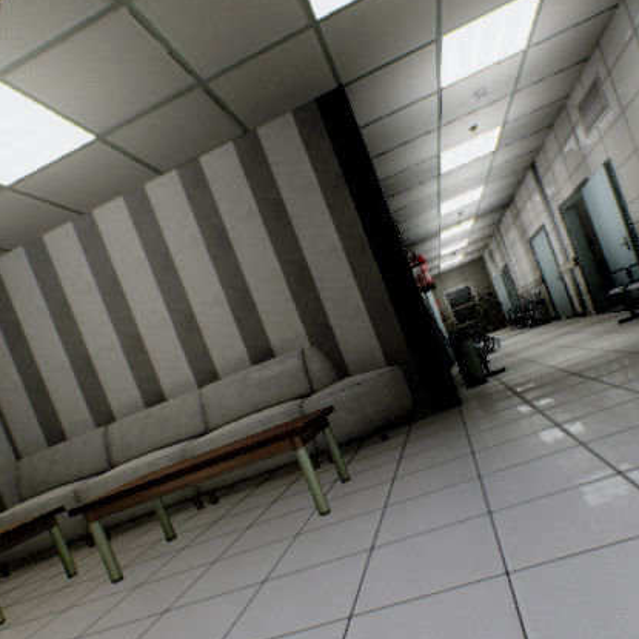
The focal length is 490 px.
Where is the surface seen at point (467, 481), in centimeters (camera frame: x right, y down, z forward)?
(73, 80, 229)

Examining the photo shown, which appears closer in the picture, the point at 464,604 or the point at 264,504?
the point at 464,604

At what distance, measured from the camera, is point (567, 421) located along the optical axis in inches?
105

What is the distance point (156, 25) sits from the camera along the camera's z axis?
364 centimetres

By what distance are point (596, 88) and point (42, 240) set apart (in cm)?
696

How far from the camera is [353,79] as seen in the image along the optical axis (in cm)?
504

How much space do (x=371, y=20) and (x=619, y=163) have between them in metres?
4.14

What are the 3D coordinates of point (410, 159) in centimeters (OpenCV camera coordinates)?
(137, -230, 756)

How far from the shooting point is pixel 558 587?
1.15 metres

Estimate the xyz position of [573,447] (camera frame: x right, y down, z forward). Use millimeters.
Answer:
(1202, 606, 2177)

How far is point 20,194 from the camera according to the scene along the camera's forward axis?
4.95 m

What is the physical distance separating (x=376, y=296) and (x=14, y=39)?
10.5 feet

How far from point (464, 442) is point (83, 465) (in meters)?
4.25

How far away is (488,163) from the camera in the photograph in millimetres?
9162

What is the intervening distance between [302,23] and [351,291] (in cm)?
220

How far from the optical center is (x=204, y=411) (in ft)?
16.9

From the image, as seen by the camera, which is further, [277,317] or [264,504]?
[277,317]

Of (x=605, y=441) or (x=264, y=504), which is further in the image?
(x=264, y=504)

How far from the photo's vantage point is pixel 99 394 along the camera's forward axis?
5659 mm

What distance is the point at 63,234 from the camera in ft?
19.1

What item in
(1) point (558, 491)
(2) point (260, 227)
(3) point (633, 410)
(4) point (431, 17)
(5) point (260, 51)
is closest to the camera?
(1) point (558, 491)

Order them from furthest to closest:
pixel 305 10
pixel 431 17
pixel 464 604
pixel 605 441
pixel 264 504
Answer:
1. pixel 431 17
2. pixel 305 10
3. pixel 264 504
4. pixel 605 441
5. pixel 464 604

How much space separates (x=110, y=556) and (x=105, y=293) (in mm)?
3341
